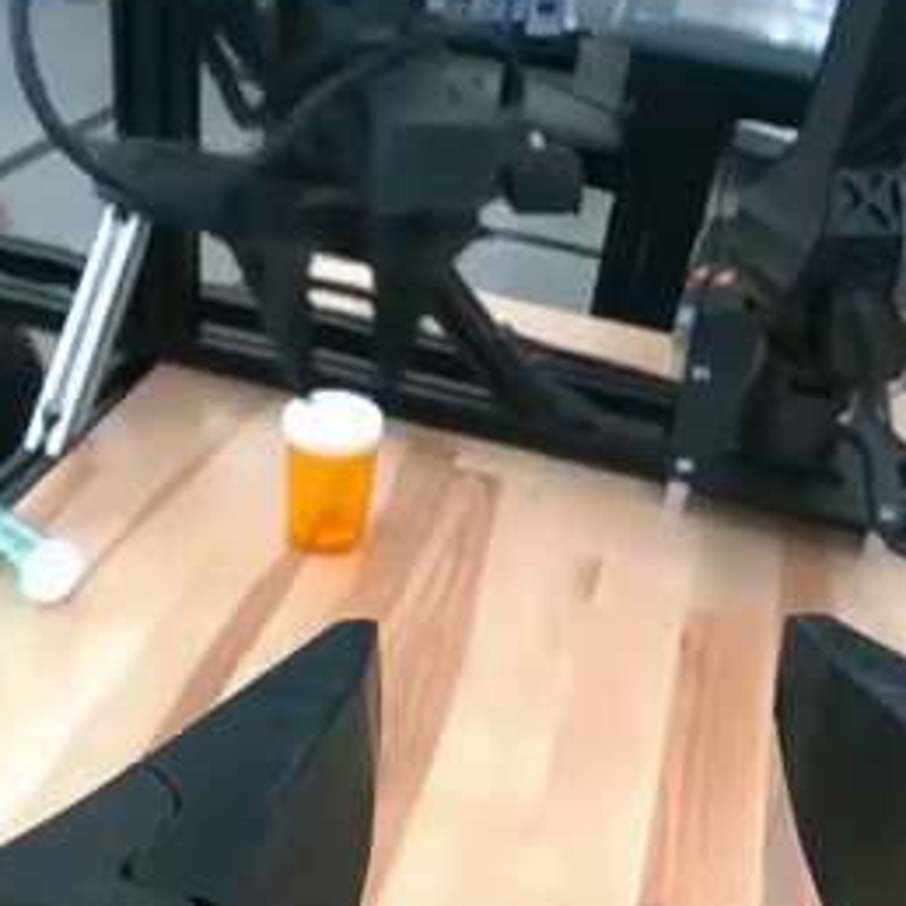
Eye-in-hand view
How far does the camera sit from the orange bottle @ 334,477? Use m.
about 0.520 meters

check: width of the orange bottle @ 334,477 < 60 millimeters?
yes

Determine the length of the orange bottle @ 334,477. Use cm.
about 7.7 centimeters

